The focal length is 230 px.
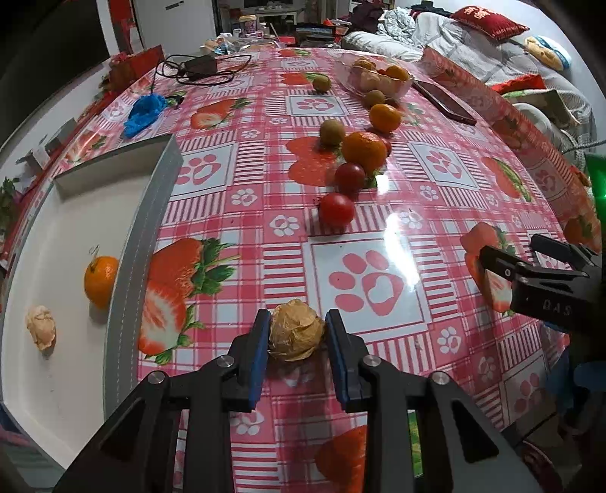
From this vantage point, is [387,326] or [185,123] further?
[185,123]

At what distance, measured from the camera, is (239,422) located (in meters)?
0.100

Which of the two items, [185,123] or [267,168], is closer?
[267,168]

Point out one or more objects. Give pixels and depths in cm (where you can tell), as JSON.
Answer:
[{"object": "smaller orange", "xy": [384, 118], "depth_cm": 20.2}, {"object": "pale husked fruit", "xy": [41, 327]}, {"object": "papery husked fruit", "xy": [296, 329], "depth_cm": 10.1}, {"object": "black cable", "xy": [197, 68]}, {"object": "grey-rimmed white tray", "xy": [125, 243], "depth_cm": 11.1}]

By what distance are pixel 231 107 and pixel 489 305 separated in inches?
13.94

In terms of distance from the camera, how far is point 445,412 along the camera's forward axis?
1.85 inches

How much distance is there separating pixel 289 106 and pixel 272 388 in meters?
0.296

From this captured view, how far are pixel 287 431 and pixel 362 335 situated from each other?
2.70 inches

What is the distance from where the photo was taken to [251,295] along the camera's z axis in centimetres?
13.5

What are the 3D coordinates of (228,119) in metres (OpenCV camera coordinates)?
(-0.083, -0.168, 0.236)

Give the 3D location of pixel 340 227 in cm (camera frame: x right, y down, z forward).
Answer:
(3.0, -2.2, 15.9)

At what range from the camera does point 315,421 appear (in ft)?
0.331

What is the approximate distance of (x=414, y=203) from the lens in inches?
6.69

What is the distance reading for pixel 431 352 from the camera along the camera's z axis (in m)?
0.116

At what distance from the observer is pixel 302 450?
9.2cm

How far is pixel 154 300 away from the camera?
133mm

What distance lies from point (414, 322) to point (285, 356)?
8.1cm

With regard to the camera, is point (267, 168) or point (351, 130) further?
point (351, 130)
